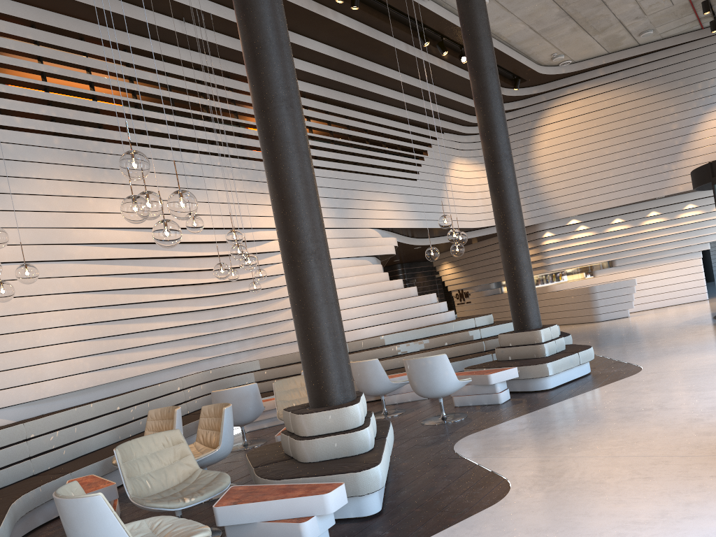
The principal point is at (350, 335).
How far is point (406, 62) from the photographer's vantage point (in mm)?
11528

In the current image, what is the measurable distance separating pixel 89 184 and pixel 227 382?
3.65 metres

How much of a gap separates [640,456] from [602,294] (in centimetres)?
1177

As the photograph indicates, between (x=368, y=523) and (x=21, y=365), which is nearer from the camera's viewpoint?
(x=368, y=523)

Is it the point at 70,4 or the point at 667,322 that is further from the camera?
the point at 667,322

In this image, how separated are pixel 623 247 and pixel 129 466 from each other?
14.7 meters

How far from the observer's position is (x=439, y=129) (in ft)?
47.9

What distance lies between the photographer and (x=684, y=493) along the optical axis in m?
3.56

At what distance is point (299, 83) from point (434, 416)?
6.41 meters

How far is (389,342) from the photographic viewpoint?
32.8 feet

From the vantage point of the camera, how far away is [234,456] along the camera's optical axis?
7097 millimetres

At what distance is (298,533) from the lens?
3550mm

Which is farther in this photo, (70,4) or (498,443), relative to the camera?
(70,4)

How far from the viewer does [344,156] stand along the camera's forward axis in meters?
11.4

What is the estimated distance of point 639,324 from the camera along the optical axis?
1309 centimetres

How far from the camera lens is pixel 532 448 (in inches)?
200

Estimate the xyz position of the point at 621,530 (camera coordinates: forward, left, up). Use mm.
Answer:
(3224, -1414, -1021)

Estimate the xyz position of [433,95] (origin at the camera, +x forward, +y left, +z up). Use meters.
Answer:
(13.14, -1.77, 5.11)

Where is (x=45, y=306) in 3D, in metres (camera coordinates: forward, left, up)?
(6.57, 3.25, 0.30)

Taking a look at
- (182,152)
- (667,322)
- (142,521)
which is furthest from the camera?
(667,322)

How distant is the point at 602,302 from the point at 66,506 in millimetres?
14518

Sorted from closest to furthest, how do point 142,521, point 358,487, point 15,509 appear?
1. point 142,521
2. point 358,487
3. point 15,509

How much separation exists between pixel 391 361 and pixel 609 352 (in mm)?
3446
